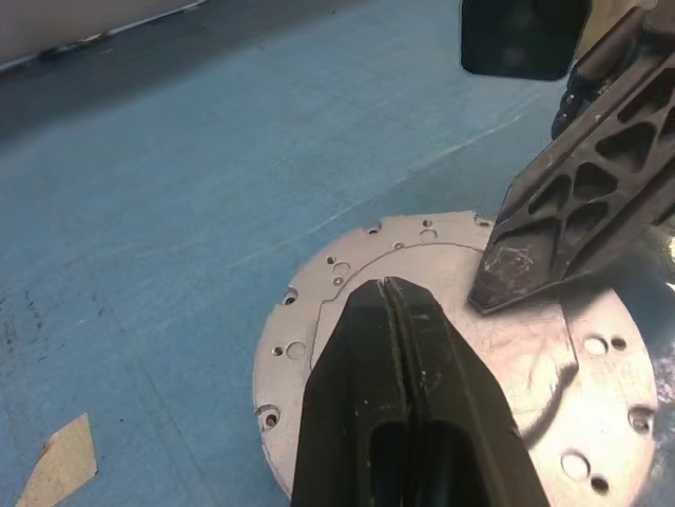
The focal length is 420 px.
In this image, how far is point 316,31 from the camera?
38.8 cm

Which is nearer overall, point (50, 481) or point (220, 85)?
point (50, 481)

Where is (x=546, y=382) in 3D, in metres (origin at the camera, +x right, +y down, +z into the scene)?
(0.046, 0.028, 0.091)

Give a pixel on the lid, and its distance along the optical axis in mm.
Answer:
(517,354), 95 mm

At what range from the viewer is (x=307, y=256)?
0.604 ft

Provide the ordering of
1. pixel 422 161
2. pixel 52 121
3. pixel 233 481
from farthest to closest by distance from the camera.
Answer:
pixel 52 121
pixel 422 161
pixel 233 481

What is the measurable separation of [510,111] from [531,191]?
160 millimetres

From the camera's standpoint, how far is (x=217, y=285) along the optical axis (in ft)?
0.590

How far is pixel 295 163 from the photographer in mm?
237

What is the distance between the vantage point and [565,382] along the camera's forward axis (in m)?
0.091

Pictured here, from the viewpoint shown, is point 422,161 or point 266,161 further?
point 266,161

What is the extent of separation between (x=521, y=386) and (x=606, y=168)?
0.188ft

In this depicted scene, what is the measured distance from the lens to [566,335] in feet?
0.315

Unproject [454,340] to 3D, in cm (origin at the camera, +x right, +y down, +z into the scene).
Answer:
(2.0, 1.4, 7.1)

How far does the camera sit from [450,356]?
6.7 cm

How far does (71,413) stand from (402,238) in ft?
0.436

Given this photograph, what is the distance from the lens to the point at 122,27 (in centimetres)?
47.3
